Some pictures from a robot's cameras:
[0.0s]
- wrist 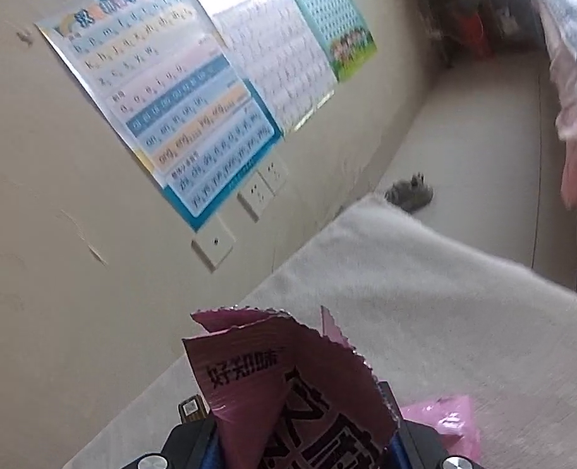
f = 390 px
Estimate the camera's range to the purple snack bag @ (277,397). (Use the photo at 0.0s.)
Somewhere near 9.5 centimetres.
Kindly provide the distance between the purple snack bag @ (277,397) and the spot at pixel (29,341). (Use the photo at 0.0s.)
Approximately 66.3 centimetres.
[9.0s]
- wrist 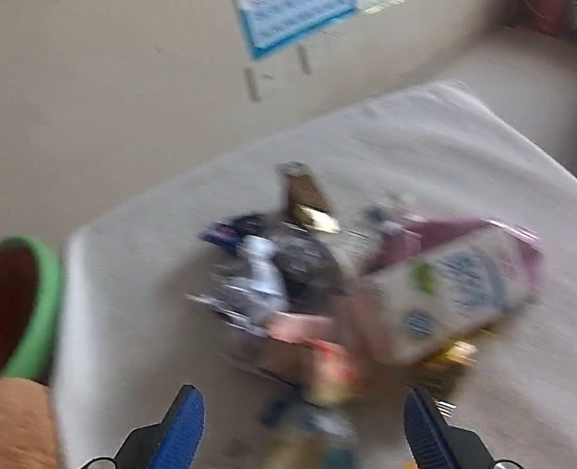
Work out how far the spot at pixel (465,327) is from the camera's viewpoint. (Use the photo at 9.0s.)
Roughly 21.1 centimetres.
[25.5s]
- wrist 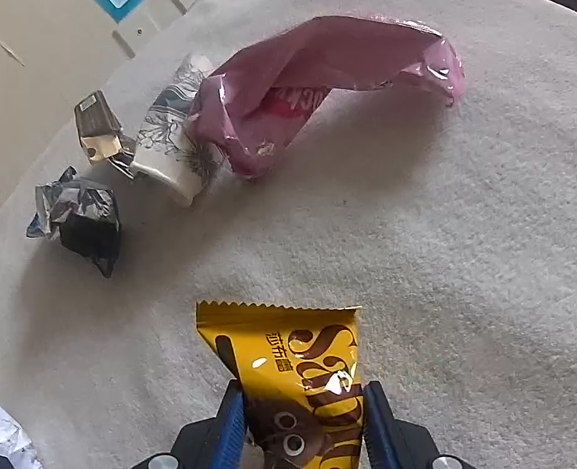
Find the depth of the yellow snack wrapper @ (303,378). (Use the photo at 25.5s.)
Somewhere near 10.6 centimetres.
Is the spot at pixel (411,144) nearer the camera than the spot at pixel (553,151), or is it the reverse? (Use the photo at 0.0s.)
Should be the spot at pixel (553,151).
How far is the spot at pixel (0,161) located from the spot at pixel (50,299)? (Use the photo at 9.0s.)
Around 33.4 centimetres.
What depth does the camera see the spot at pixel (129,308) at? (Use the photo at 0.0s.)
About 71.6 centimetres from the camera.
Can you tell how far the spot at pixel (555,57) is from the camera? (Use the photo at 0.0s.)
About 63.2 centimetres from the camera.
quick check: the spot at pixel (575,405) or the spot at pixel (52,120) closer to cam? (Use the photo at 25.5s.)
The spot at pixel (575,405) is the nearer one.
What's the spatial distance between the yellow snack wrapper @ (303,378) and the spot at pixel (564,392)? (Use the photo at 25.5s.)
It's about 9.8 centimetres.
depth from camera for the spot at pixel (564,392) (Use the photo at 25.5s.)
I'd say 10.6 centimetres.
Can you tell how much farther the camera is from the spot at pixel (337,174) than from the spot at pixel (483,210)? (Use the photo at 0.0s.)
I'd say 21.5 centimetres.
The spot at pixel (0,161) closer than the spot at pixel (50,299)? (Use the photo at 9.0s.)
no
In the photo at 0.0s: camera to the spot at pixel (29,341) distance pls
It's 55.7 centimetres away.
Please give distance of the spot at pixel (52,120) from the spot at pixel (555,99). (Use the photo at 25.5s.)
Close to 73.2 centimetres.
